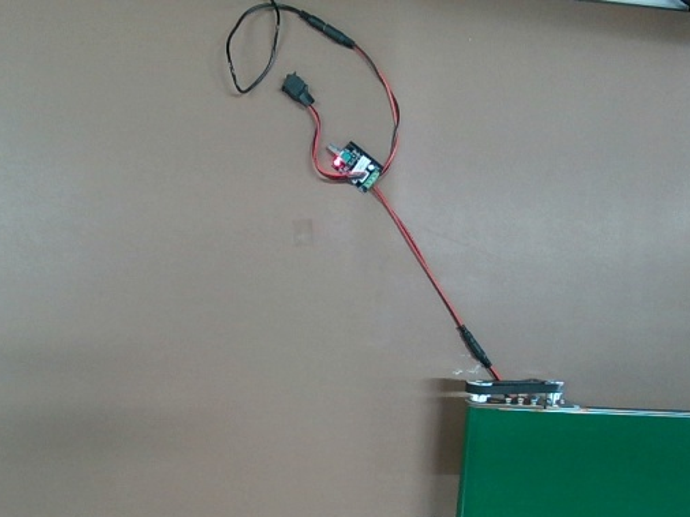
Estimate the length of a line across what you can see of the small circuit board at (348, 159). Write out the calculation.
Actual size ≈ 6.4 cm
Edge pixels: (332, 145), (375, 182)
Size in the image = √((375 - 332)² + (182 - 145)²) = 57 px
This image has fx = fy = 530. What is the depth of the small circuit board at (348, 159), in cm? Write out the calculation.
Depth = focal length · actual size / size in the image = 530 · 6.4 / 57 = 59.5 cm
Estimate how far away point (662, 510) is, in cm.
58.0
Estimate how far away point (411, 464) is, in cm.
63.3
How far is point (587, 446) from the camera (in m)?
0.570
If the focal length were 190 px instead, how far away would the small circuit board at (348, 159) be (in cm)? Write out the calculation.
Depth = focal length · actual size / size in the image = 190 · 6.4 / 57 = 21.3 cm
